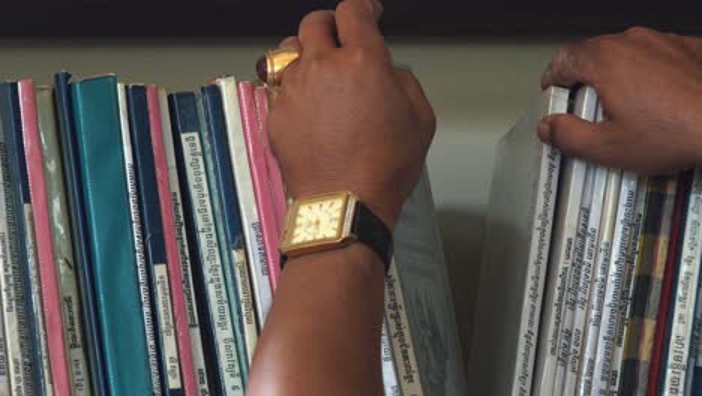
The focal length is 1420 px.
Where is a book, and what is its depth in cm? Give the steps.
Pixel: (246, 200)
Edges: (225, 77), (264, 323)
Span in pixels = sqrt((264 - 225)^2 + (323 - 77)^2) = 249 px
Actual span: about 16.8 cm
Distance = focal length * actual span / span in pixels = 1420 * 16.8 / 249 = 95.8 cm
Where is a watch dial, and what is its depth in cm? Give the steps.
Pixel: (318, 221)
Edges: (293, 237), (342, 204)
Span in pixels = sqrt((342 - 293)^2 + (237 - 204)^2) = 59 px
Actual span: about 3.6 cm
Distance = focal length * actual span / span in pixels = 1420 * 3.6 / 59 = 86.6 cm
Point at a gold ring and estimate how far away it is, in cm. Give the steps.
Pixel: (275, 65)
Edges: (260, 78), (296, 50)
Span in pixels = sqrt((296 - 260)^2 + (78 - 50)^2) = 46 px
Actual span: about 3.0 cm
Distance = focal length * actual span / span in pixels = 1420 * 3.0 / 46 = 92.6 cm
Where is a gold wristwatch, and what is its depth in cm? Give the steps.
Pixel: (333, 227)
Edges: (285, 224), (389, 230)
Span in pixels = sqrt((389 - 285)^2 + (230 - 224)^2) = 104 px
Actual span: about 6.3 cm
Distance = focal length * actual span / span in pixels = 1420 * 6.3 / 104 = 86.0 cm
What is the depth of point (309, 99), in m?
0.88
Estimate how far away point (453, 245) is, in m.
1.24
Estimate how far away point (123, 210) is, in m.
0.95
